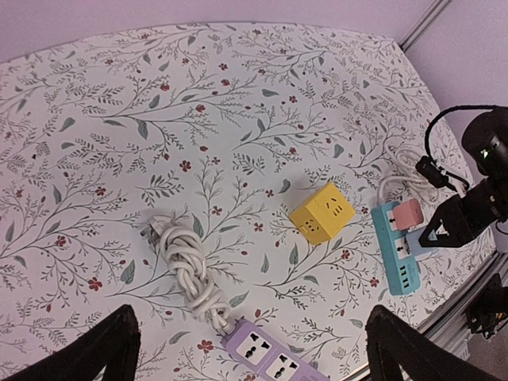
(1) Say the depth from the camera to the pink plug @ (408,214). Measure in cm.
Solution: Estimated at 38.1 centimetres.
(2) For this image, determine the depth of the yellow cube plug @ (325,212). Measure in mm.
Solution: The depth is 345 millimetres.
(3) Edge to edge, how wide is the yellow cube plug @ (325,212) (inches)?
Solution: My estimate is 3.1 inches.
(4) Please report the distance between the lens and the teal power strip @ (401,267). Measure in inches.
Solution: Depth: 15.0 inches.
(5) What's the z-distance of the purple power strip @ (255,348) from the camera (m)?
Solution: Estimated at 0.290 metres.
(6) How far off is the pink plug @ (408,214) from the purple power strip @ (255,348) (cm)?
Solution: About 30.3 centimetres.
